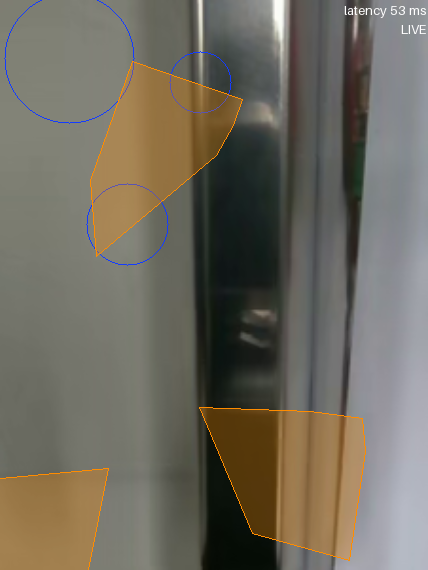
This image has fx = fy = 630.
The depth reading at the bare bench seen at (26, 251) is 4 inches.
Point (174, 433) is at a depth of 4 inches.
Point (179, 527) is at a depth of 5 inches.
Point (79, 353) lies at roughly 4 inches from the camera.
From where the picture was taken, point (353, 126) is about 4 inches away.
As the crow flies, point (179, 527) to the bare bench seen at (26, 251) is 2 inches.
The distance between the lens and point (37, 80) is 4 inches.
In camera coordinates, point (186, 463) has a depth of 5 inches.
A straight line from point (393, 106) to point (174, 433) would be 3 inches long.
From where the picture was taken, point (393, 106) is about 4 inches away.
